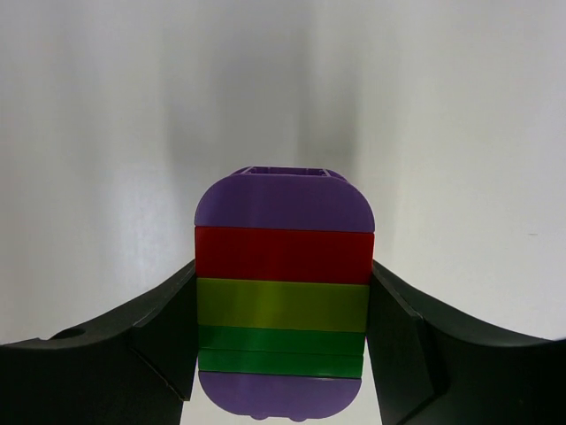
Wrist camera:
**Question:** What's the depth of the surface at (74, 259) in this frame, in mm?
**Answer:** approx. 245 mm

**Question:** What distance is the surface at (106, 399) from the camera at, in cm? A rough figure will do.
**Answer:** approx. 6 cm

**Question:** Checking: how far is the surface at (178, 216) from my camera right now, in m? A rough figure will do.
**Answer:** approx. 0.24 m

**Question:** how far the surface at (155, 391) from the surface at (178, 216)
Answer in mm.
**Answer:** approx. 167 mm

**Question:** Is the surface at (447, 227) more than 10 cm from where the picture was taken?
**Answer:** yes

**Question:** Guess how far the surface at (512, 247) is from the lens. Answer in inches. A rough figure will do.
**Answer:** approx. 10 in

